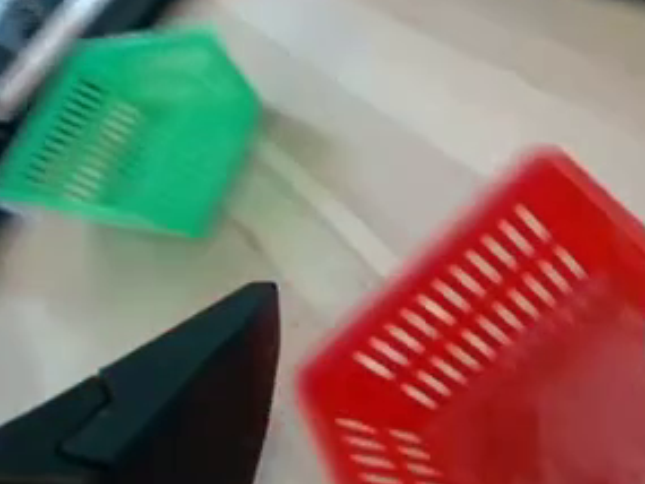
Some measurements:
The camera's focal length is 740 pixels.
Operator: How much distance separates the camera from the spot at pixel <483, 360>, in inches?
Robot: 10 inches.
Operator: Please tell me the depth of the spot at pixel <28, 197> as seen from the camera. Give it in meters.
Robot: 0.46 meters.
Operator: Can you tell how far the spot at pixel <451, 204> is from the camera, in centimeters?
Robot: 31 centimeters.
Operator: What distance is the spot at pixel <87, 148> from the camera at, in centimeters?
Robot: 49 centimeters.
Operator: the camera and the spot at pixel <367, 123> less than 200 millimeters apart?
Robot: No.
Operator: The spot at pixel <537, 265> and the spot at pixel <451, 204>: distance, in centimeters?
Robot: 8 centimeters.
